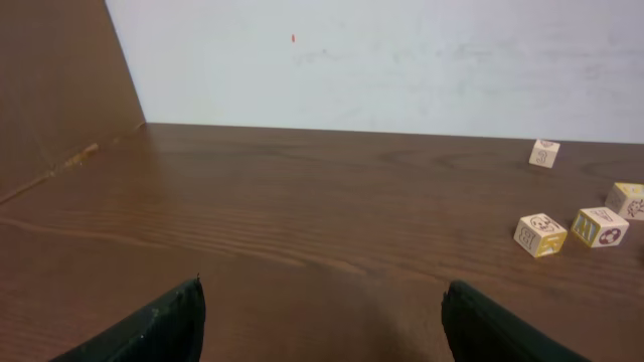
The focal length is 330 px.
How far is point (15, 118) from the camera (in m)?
0.47
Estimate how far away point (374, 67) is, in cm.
55.2
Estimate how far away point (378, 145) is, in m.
0.57
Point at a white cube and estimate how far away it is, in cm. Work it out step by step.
Position in the image: (546, 149)
Endpoints: (540, 165), (548, 141)
Size in pixels = sqrt((548 - 540)^2 + (165 - 141)^2) = 25 px
Physical size: about 3.7 cm
Distance = focal length * physical size / size in pixels = 330 * 3.7 / 25 = 48.8 cm
